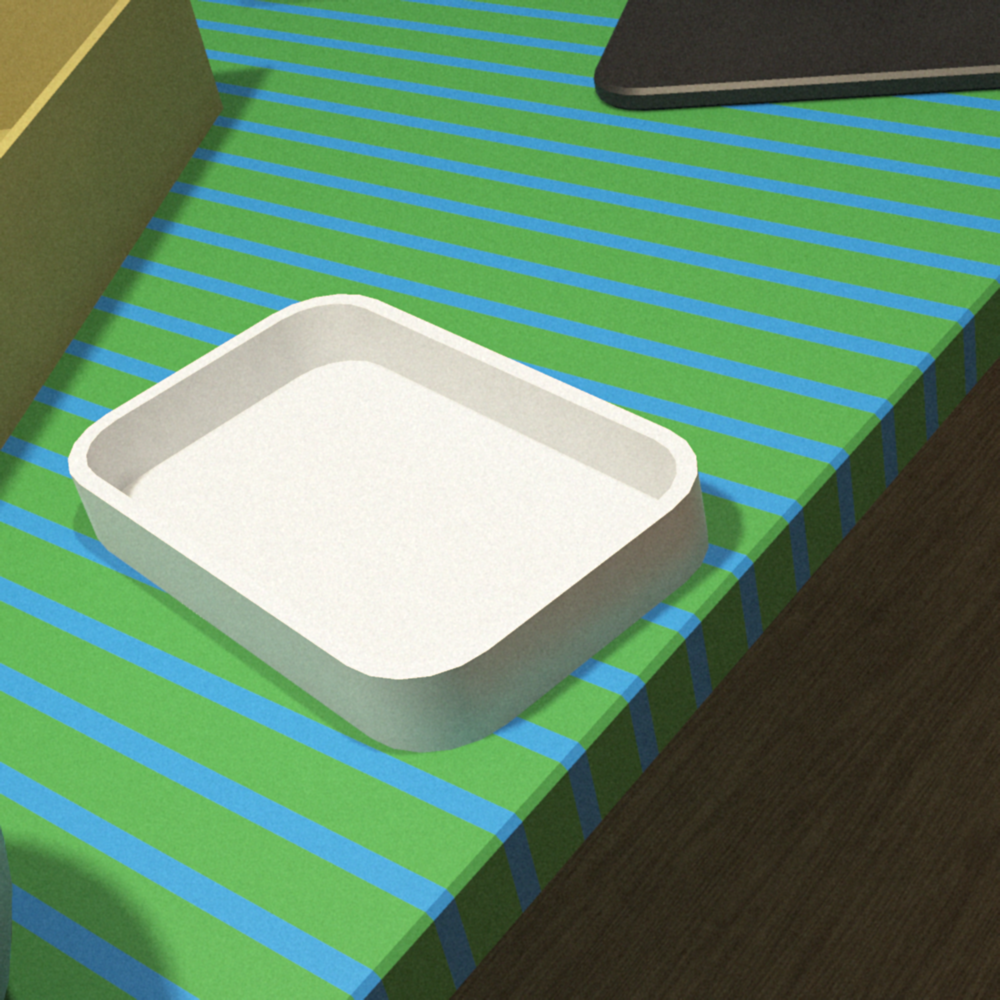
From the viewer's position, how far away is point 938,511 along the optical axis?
4.853 feet

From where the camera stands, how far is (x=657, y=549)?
47.2 cm

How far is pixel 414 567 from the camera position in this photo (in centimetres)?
50.9

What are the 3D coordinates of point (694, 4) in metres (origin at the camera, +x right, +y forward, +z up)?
(0.084, 0.768, 0.213)

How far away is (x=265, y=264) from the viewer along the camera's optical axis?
0.677 metres

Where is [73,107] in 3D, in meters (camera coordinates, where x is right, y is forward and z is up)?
(-0.159, 0.666, 0.147)

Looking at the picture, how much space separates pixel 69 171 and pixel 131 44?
0.082 metres

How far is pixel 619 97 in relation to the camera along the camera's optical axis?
0.718 metres

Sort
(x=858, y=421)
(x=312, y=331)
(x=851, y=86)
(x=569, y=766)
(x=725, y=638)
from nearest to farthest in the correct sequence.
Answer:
1. (x=569, y=766)
2. (x=725, y=638)
3. (x=858, y=421)
4. (x=312, y=331)
5. (x=851, y=86)

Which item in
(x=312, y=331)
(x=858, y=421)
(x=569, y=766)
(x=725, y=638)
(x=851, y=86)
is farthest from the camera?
(x=851, y=86)

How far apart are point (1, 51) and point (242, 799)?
0.469 m

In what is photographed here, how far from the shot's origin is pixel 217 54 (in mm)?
854

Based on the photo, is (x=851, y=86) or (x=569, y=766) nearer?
(x=569, y=766)

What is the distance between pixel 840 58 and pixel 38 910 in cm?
45.3

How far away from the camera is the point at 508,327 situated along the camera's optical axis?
60.8cm

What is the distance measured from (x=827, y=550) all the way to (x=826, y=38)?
279 millimetres

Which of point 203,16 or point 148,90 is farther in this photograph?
point 203,16

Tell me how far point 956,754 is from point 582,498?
0.826 metres

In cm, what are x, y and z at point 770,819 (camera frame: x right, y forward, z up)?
(19.0, 125.3, -22.5)

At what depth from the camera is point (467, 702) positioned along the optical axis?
44.5 cm

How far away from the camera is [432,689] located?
1.442ft

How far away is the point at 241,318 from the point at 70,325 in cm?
6.5

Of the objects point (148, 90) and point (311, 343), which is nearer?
point (311, 343)
